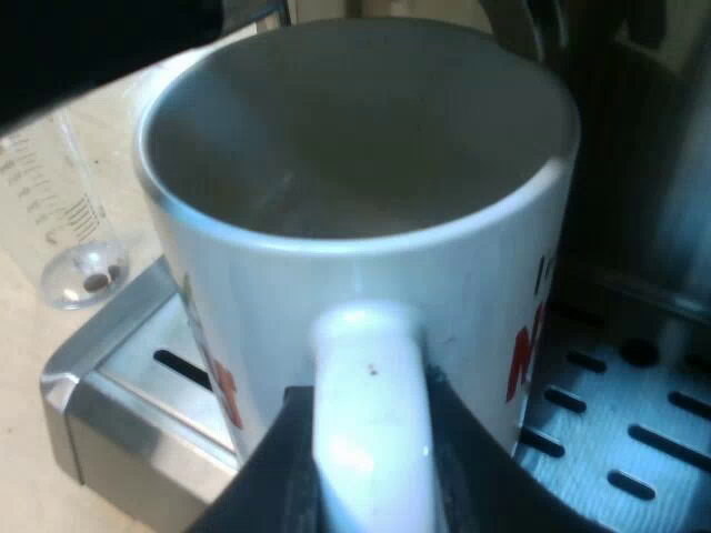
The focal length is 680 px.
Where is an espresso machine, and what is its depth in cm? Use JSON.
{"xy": [613, 455], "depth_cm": 18.6}
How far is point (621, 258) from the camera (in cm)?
21.8
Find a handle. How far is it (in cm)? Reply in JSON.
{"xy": [371, 452], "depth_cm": 8.7}
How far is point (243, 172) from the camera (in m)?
0.161
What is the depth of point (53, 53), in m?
0.082
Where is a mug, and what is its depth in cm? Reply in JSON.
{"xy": [357, 180], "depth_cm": 17.9}
